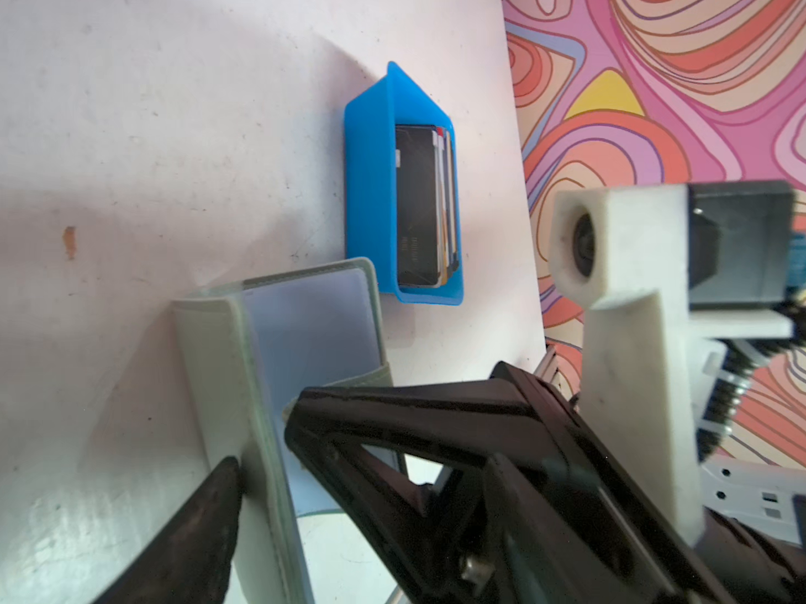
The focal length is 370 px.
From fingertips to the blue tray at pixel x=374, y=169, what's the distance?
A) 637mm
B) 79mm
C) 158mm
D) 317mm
C
